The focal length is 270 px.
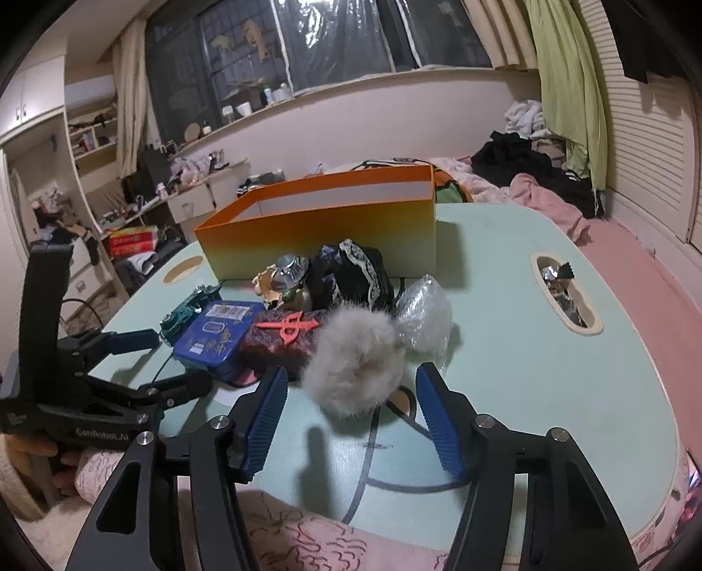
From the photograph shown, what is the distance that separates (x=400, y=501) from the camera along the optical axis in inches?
3.57

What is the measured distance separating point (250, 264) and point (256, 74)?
1.768m

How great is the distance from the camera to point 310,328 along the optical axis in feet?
0.492

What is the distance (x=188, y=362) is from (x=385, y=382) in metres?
0.141

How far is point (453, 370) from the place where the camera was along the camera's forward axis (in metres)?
0.141

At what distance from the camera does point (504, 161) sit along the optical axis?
91.3 cm

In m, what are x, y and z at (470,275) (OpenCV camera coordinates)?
(0.099, -0.019, 0.207)

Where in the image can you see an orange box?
(324, 233)

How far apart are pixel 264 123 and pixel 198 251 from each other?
4.554 ft

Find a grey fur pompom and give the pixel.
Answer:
[356,365]

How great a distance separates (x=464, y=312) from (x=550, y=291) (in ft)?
0.266

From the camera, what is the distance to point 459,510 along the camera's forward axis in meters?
0.080

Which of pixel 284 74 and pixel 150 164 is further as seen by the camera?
pixel 150 164

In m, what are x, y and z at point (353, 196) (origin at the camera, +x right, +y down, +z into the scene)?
(0.003, -0.121, 0.305)

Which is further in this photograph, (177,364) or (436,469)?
(177,364)

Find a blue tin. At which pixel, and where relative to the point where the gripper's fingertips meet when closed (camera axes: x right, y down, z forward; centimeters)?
[215,340], offset (-9.4, -0.8, 3.9)

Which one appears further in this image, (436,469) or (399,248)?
(399,248)

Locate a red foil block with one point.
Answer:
[285, 340]

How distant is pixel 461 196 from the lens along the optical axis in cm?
33.9

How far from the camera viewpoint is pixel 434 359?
0.485ft

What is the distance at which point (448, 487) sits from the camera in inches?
3.57

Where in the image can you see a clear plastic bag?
(424, 313)
